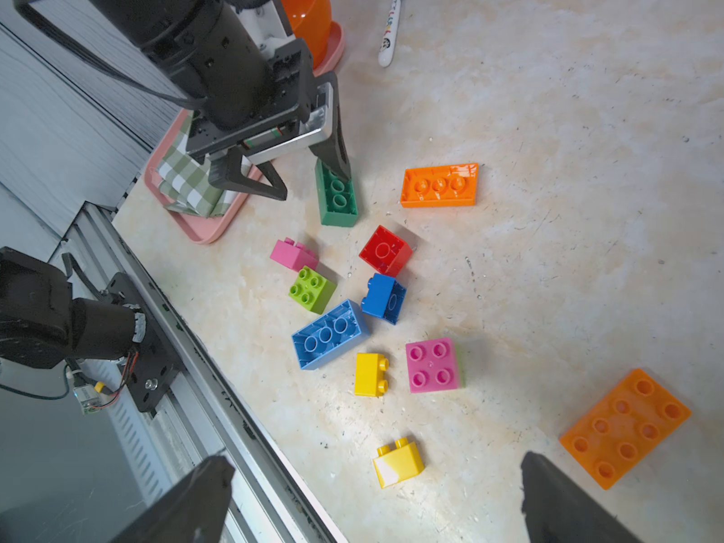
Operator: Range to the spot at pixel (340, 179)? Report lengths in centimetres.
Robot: 29.0cm
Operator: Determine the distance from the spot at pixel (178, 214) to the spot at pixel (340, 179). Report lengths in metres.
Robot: 0.277m
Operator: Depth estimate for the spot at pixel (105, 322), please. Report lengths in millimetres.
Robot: 341mm
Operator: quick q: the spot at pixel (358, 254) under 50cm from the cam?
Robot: yes
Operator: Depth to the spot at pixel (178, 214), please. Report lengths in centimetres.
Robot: 43.9cm
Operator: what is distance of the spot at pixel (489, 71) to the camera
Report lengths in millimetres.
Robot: 283mm
